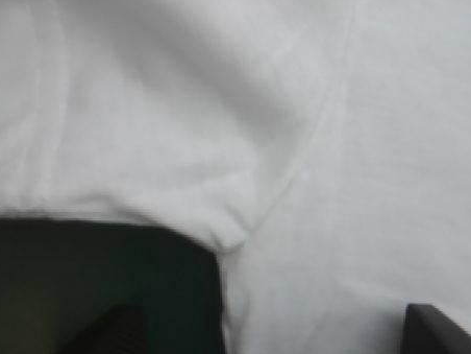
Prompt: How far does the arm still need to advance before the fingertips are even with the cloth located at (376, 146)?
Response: about 0.9 inches

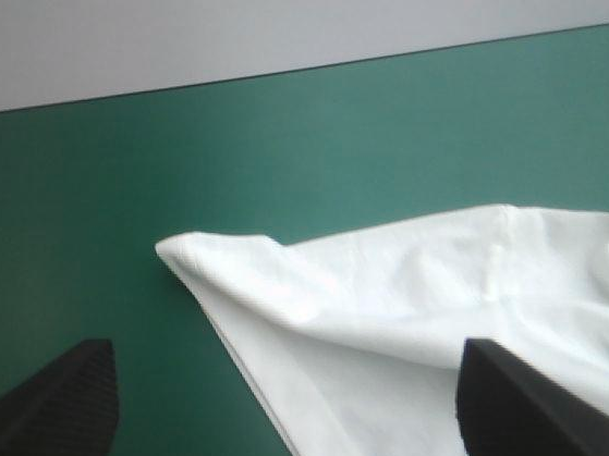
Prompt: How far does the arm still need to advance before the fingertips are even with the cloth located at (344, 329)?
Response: about 5.2 inches

